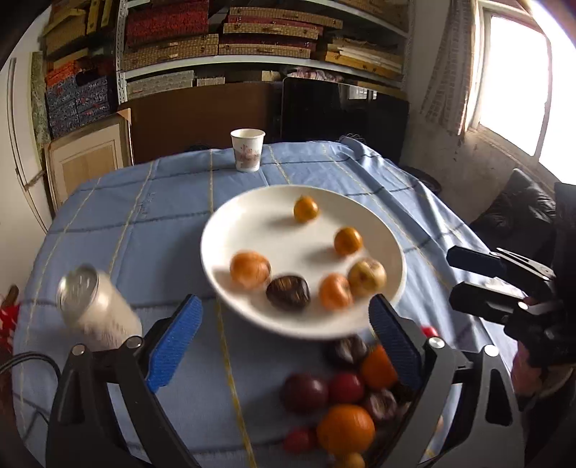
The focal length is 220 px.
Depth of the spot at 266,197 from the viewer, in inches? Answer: Around 14 in
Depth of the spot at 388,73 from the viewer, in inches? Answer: Around 44 in
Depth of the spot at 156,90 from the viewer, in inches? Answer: Around 34 in
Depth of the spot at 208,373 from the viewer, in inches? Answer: Around 7 in
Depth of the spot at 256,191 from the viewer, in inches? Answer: Around 13 in
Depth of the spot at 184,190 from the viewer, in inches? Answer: Around 16 in
